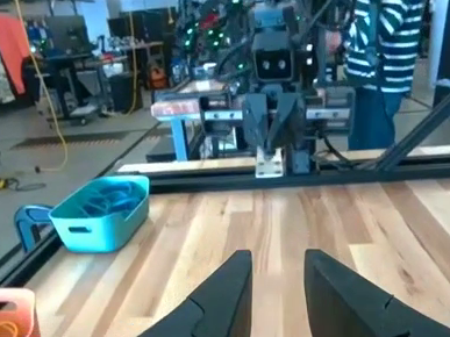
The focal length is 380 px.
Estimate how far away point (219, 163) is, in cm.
82.5
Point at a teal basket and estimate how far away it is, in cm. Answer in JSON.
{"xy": [101, 234], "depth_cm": 49.7}
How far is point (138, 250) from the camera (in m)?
0.52
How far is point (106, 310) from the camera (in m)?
0.41
